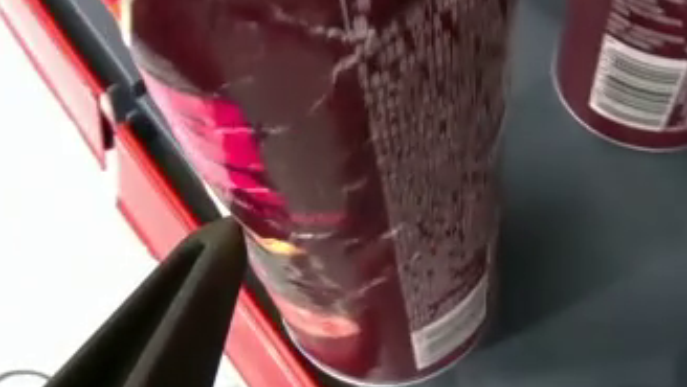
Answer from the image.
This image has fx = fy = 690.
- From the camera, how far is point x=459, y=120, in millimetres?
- 111 mm
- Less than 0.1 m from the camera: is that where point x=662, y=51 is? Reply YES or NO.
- NO
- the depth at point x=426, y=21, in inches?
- 3.6 in
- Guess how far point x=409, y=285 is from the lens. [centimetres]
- 14.1 cm
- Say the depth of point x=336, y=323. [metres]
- 0.153 m
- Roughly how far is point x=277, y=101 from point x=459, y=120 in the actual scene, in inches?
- 1.2 in
